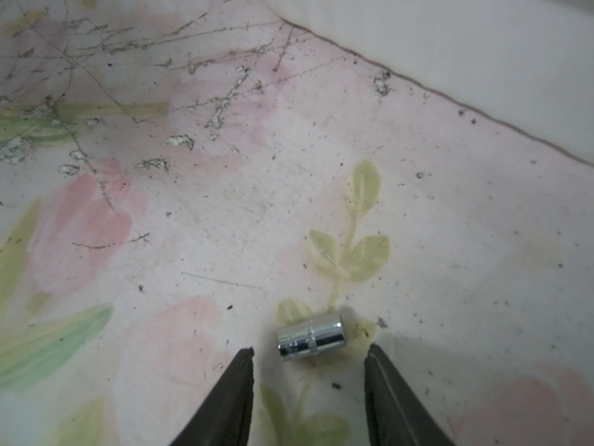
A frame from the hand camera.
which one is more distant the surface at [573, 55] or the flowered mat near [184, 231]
The flowered mat near [184, 231] is farther.

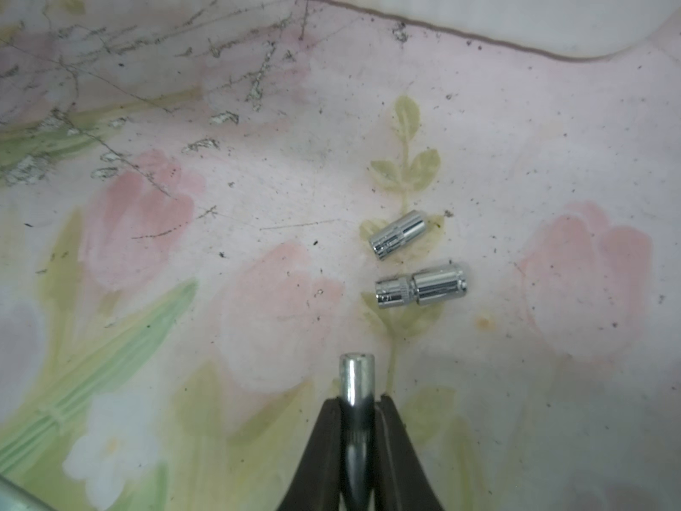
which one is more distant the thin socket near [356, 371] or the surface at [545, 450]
The surface at [545, 450] is farther.

